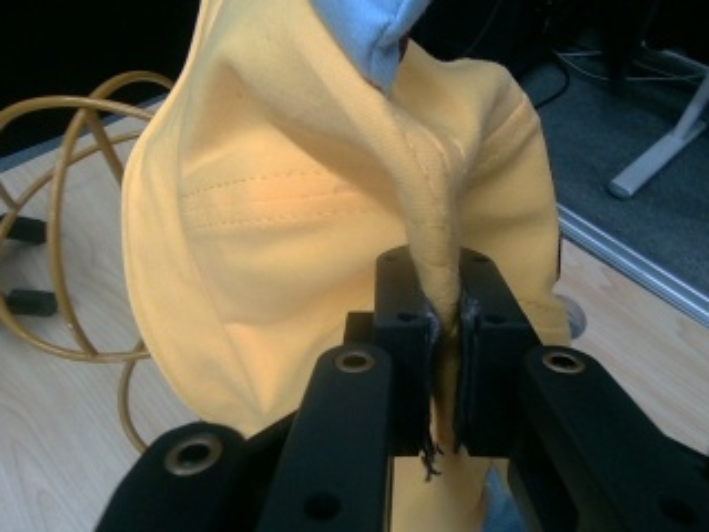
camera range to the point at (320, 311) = 144 millimeters
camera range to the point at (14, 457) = 372 millimeters
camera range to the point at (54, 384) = 406 millimeters
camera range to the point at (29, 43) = 1190 millimeters
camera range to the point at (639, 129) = 1541 millimeters
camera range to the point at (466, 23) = 1394 millimeters
